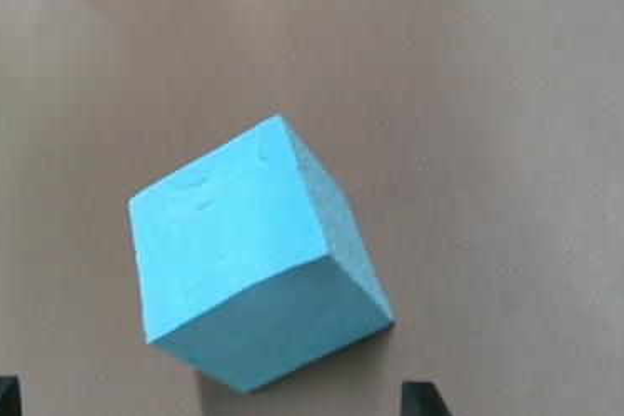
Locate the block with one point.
(257, 254)
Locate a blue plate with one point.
not in the image
